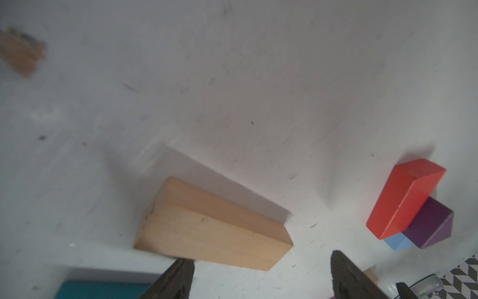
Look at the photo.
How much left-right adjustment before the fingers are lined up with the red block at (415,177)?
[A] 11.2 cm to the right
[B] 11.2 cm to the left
A
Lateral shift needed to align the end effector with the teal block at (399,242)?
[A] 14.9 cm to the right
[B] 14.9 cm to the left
A
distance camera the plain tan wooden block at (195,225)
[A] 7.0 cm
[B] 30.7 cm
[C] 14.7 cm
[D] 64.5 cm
A
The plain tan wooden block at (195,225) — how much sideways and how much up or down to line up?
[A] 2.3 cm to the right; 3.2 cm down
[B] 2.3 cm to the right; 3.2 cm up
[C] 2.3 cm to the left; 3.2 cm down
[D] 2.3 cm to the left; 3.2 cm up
D
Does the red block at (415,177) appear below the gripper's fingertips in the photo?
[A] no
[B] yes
A
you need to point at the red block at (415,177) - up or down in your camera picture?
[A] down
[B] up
B
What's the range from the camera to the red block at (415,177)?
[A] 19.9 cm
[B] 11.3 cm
B
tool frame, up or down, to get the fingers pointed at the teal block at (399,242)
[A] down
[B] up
A
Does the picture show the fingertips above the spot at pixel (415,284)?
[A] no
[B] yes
B
